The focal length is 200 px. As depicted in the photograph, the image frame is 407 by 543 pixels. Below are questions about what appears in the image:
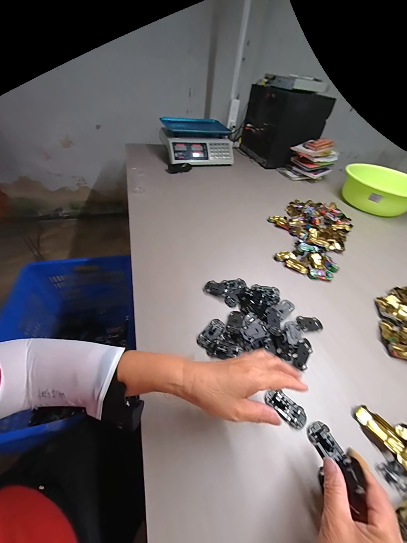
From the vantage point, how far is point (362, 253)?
0.650 meters

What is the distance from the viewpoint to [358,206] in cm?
85.1

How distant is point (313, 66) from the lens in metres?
1.485

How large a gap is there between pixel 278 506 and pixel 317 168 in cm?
115.3

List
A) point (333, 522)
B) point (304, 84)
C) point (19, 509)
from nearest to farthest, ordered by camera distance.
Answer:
point (333, 522) < point (19, 509) < point (304, 84)

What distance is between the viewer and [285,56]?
4.578 ft

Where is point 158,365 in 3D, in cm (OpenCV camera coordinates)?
(-5.6, 11.7, 25.2)

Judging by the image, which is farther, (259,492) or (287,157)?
(287,157)

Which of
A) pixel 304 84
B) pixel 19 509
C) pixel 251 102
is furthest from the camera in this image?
pixel 251 102

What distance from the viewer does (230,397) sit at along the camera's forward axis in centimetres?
23.3

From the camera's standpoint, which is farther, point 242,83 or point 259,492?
point 242,83

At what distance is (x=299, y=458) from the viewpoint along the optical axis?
0.959 feet

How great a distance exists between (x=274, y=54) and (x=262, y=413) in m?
2.009

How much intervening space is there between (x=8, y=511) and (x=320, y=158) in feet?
4.336

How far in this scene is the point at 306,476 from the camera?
279 mm

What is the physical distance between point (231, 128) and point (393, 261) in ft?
3.467

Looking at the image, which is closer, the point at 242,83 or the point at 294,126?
the point at 294,126

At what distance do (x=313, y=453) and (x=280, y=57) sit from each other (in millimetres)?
2078

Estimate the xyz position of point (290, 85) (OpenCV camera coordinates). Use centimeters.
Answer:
(39.7, -84.4, 91.9)

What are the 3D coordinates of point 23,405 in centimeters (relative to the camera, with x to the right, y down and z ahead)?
(-22.5, 16.8, 25.4)

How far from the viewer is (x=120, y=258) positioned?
1.014 metres

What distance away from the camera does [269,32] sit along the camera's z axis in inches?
49.10

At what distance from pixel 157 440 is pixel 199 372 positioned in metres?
0.147
